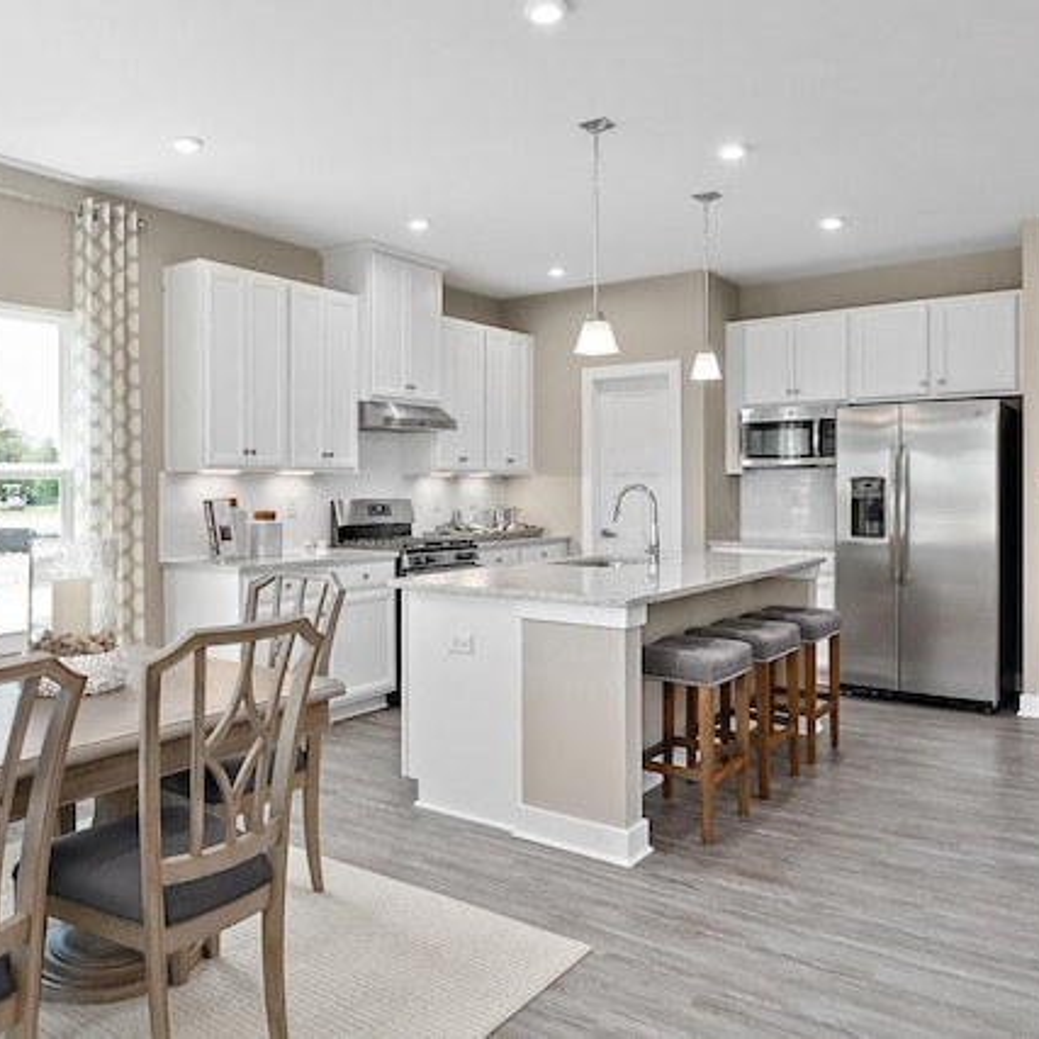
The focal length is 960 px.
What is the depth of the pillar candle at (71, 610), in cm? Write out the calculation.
Endpoints: (71, 577), (71, 636)
Physical span: about 14.9 cm
Apparent span = 636 - 577 = 59 px
Distance from the camera = focal length * physical span / apparent span = 960 * 14.9 / 59 = 242.4 cm
